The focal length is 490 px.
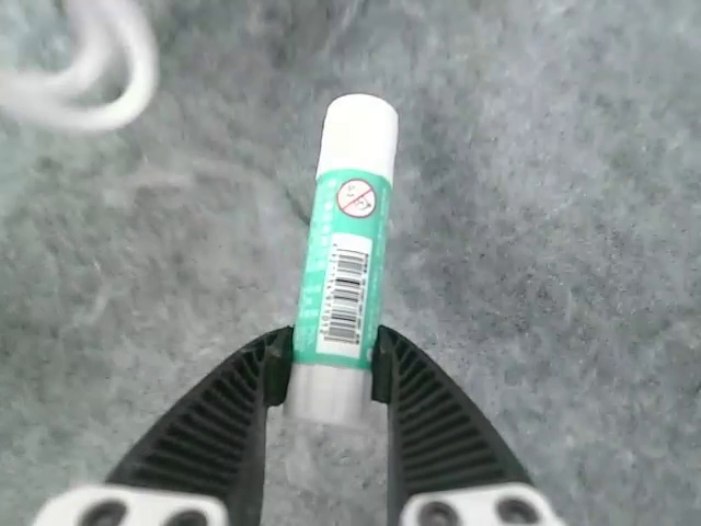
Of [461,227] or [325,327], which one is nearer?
[325,327]

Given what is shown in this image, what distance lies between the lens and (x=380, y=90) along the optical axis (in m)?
0.18

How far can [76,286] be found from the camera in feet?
0.64

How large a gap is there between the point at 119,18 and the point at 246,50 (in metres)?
0.05

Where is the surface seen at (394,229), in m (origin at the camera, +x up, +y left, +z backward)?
(0.013, -0.014, -0.190)

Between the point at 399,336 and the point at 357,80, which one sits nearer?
the point at 399,336

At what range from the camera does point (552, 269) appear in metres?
0.19

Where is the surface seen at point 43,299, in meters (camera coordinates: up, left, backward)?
(-0.014, 0.124, -0.194)

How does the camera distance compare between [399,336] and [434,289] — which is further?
[434,289]

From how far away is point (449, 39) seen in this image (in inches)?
7.24

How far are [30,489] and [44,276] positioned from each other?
8.9 cm

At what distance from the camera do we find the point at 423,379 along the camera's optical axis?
0.11 metres

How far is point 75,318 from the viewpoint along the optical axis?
0.20m

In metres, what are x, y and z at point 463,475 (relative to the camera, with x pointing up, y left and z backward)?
(-0.036, -0.018, -0.085)

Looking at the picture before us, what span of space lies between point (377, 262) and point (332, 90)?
0.274ft

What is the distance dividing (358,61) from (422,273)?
0.08m

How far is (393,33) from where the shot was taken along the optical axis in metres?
0.18

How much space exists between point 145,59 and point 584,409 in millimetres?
215

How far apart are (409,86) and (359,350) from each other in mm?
108

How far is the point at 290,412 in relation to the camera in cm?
12.4

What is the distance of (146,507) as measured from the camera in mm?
70
